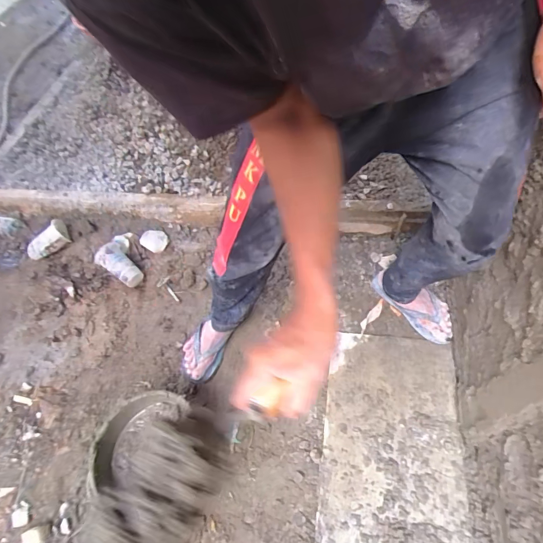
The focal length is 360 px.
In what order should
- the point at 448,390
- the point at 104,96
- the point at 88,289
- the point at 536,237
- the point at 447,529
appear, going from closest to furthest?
the point at 536,237 → the point at 447,529 → the point at 448,390 → the point at 88,289 → the point at 104,96

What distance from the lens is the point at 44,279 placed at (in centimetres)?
125.4

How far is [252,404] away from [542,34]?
1.679 ft

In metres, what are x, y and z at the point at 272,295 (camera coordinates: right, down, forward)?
(0.002, 0.076, 1.167)

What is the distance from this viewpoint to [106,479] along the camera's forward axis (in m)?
0.792

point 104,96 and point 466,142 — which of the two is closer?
point 466,142

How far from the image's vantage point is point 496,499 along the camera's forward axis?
29.00 inches

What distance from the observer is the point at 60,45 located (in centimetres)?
224.0

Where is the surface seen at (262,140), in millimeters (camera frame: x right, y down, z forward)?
(-11, -147, 404)

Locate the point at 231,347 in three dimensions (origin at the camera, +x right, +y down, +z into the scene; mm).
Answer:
(-120, 230, 1089)

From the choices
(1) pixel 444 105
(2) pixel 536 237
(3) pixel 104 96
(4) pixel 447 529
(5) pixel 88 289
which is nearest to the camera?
(1) pixel 444 105

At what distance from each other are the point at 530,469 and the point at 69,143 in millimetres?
1807

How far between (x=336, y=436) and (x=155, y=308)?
0.670 metres

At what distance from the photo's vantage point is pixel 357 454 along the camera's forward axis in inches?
35.07

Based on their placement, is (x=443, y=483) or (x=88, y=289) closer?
(x=443, y=483)

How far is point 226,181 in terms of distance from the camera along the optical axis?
1274mm

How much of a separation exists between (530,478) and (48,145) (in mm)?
1874

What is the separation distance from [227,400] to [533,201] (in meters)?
0.861

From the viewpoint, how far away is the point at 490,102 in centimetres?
49.6

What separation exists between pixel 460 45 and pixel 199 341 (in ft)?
3.070

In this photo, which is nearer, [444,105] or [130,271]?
[444,105]

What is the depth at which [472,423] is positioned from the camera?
79.5 centimetres

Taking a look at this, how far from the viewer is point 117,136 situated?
1.484 meters
